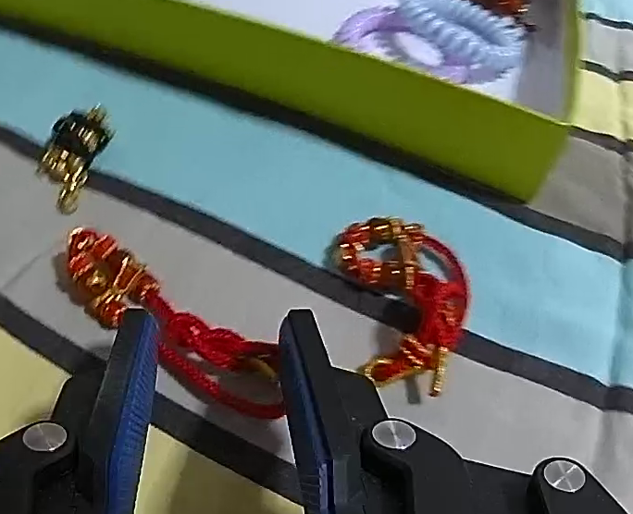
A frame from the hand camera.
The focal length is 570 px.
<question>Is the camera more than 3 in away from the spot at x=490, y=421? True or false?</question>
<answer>true</answer>
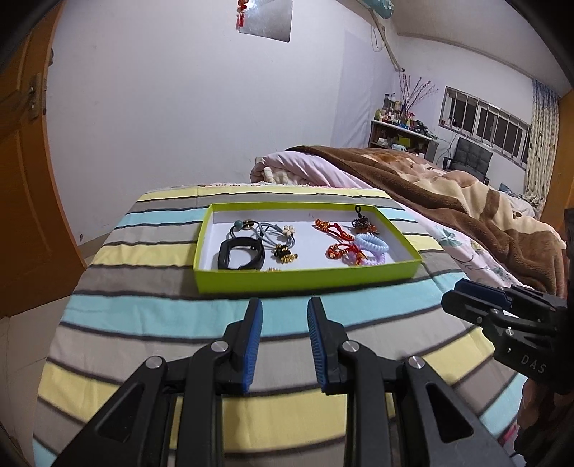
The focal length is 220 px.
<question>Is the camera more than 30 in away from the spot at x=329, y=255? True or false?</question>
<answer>false</answer>
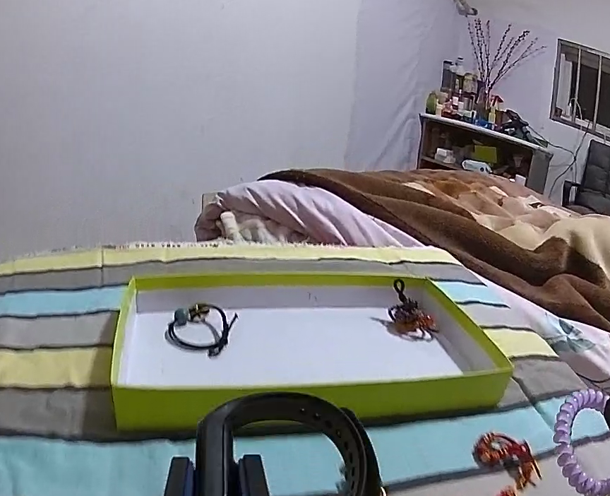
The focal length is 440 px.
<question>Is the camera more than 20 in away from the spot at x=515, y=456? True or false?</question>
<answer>false</answer>
